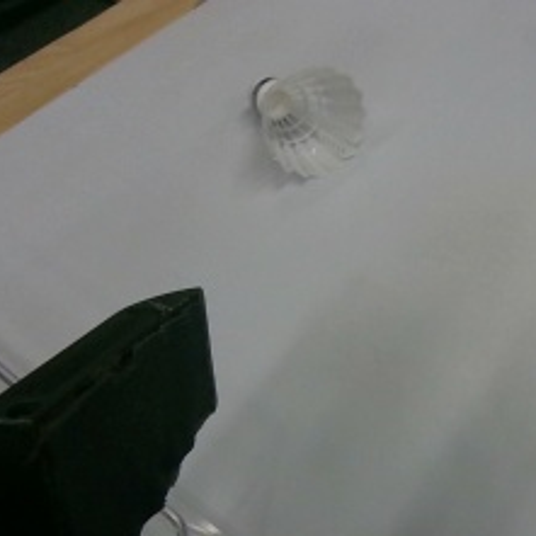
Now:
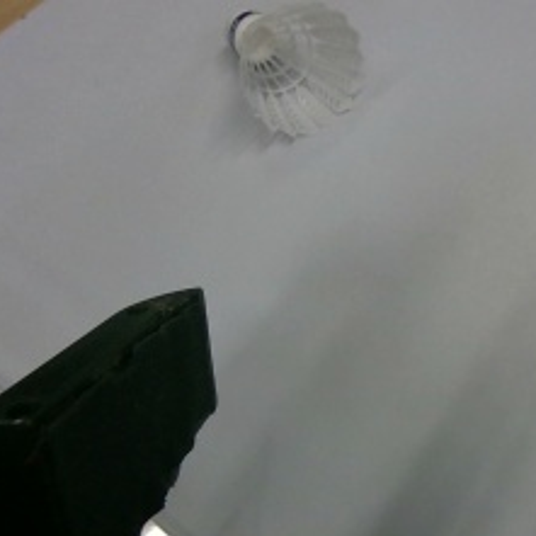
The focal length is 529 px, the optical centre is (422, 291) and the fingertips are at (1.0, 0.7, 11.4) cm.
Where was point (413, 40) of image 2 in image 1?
[408, 99]
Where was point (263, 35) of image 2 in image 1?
[280, 96]
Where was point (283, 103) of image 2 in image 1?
[296, 151]
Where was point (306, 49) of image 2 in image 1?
[317, 108]
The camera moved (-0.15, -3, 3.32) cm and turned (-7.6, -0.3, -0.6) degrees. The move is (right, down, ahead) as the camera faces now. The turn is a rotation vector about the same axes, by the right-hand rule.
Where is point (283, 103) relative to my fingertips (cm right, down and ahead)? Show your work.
Match in image 1: (296, 151)
Lens distortion: small
Corrected for the turn = (296, 151) rotated by (7.6, 0.3, 0.6) degrees = (295, 72)
Disparity in y = 72 − 103 = -31 px
Pixels from centre = 72 − 291 = -219 px
Depth = (focal length × move down − pixels from centre × move ahead) ÷ disparity = (529 × (-3) − (-219) × 3.32) ÷ (-31) = (-1587 − (-727.08)) ÷ (-31) = -859.92 ÷ (-31) = 27.7 cm
Right of the camera ≈ -7.4 cm
Down from the camera ≈ -10.0 cm
From the fingertips = (right, down, depth) − fingertips = (-7.4, -10.0, 27.7) − (1.0, 0.7, 11.4) = (-8.4, -10.7, 16.3) cm
If I closed now, would that point be between the fingertips? no
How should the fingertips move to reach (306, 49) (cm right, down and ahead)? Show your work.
Match in image 1: (317, 108)
Lens distortion: small
Corrected for the turn = (317, 108) rotated by (7.6, 0.3, 0.6) degrees = (316, 24)
Disparity in y = 24 − 49 = -25 px
Pixels from centre = 24 − 291 = -267 px
Depth = (focal length × move down − pixels from centre × move ahead) ÷ disparity = (529 × (-3) − (-267) × 3.32) ÷ (-25) = (-1587 − (-886.44)) ÷ (-25) = -700.56 ÷ (-25) = 28.0 cm
Right of the camera = (x − centre x) × depth ÷ focal length = (306 − 422) × 28.0 ÷ 529 = -6.1 cm
Down from the camera = (y − centre y) × depth ÷ focal length = (49 − 291) × 28.0 ÷ 529 = -12.8 cm
From the fingertips = (right, down, depth) − fingertips = (-6.1, -12.8, 28.0) − (1.0, 0.7, 11.4) = (-7.1, -13.5, 16.6) cm
If I closed now, would that point be between the fingertips? no
